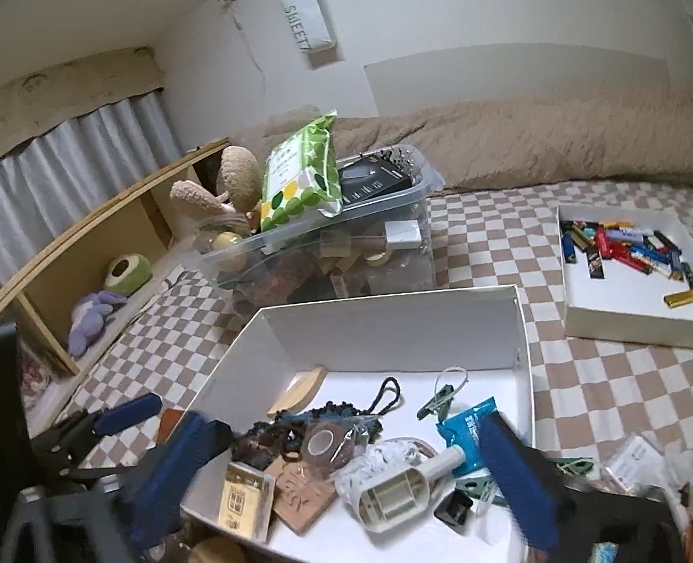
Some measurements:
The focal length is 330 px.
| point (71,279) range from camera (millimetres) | 748 |
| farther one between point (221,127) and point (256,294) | point (221,127) |
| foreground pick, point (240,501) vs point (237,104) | point (240,501) |
